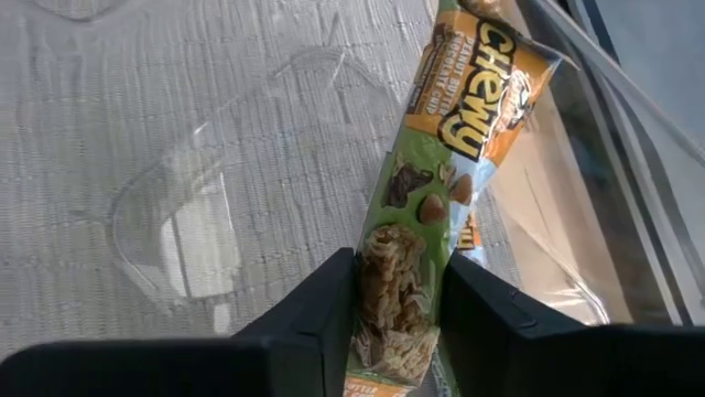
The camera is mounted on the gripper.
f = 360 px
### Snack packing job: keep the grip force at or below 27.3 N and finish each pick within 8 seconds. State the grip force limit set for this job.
27.3 N

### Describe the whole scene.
Two black gripper fingers reach in from the bottom of the view and hold a wrapped Chewy granola bar with a green, orange and light blue wrapper. Clear plastic with molded shapes lies over a grey, finely lined surface on the left. On the right are a tan area and some clear, shiny edges, with a bit of another orange wrapper showing behind the bar.

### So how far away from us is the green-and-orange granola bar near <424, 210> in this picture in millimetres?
approx. 88 millimetres

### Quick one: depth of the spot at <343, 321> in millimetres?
approx. 81 millimetres

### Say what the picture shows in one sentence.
A black gripper holds a Chewy granola bar in a colorful wrapper, with clear plastic and a grey lined surface behind it.

